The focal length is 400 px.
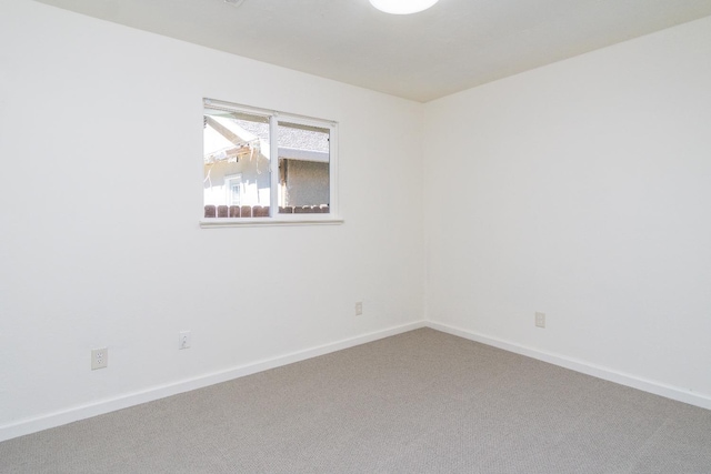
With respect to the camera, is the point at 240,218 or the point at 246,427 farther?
the point at 240,218

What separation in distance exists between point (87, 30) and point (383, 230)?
8.59 ft

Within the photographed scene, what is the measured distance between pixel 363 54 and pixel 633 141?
1.92 metres

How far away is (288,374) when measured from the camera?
294cm

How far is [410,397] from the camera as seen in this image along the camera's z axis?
2.55 m

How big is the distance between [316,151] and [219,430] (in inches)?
86.8

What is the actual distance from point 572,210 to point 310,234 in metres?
2.03

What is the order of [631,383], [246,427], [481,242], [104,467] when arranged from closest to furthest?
[104,467]
[246,427]
[631,383]
[481,242]

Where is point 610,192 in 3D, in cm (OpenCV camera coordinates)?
(178, -31, 279)

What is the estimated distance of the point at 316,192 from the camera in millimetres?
3412

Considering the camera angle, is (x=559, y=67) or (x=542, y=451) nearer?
(x=542, y=451)

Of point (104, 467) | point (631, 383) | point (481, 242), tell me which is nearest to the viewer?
point (104, 467)

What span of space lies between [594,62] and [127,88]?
3.12 meters

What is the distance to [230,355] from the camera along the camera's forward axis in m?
2.88

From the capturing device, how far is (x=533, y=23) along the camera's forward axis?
2.39m

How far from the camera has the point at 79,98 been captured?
2273mm

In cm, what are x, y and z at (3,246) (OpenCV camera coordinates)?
(-184, 5, 209)

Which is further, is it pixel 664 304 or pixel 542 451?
pixel 664 304

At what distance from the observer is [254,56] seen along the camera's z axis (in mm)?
2861

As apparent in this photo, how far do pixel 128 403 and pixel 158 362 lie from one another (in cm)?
27

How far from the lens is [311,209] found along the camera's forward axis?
133 inches

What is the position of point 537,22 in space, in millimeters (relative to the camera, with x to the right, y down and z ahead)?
(1079, -1274, 2373)

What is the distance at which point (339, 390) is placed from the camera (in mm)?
2672
